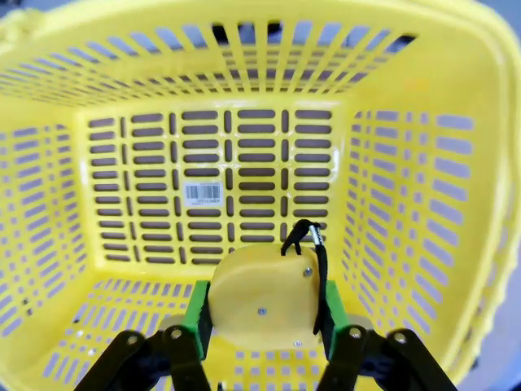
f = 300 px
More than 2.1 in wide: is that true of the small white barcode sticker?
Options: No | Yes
No
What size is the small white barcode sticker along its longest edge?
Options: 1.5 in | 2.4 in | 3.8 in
1.5 in
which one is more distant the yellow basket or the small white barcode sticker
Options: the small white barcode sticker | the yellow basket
the small white barcode sticker
